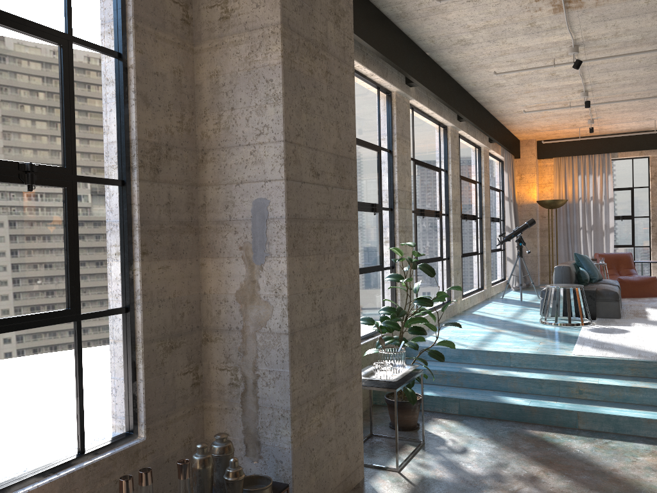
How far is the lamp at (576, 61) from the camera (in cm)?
632.9
